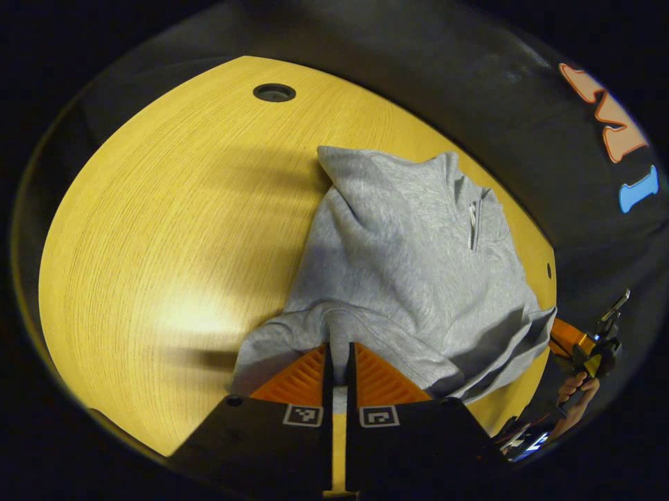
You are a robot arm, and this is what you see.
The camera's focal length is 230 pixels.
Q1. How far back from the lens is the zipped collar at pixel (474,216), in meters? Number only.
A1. 0.250

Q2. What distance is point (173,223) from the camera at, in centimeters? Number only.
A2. 13.2

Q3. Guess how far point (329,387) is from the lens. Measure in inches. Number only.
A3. 3.4

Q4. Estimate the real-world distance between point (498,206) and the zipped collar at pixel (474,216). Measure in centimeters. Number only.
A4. 7.2

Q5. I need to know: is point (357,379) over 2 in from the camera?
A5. Yes.

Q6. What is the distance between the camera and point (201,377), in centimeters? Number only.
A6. 11.2

